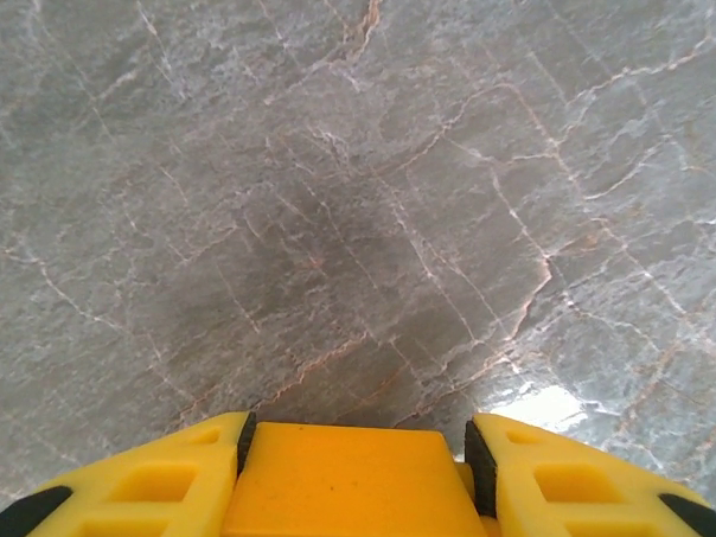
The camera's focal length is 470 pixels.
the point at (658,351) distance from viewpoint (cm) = 11
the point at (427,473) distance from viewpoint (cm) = 8
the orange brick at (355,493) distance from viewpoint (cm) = 8
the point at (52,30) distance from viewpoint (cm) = 8
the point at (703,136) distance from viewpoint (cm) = 10
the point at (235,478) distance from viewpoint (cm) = 8
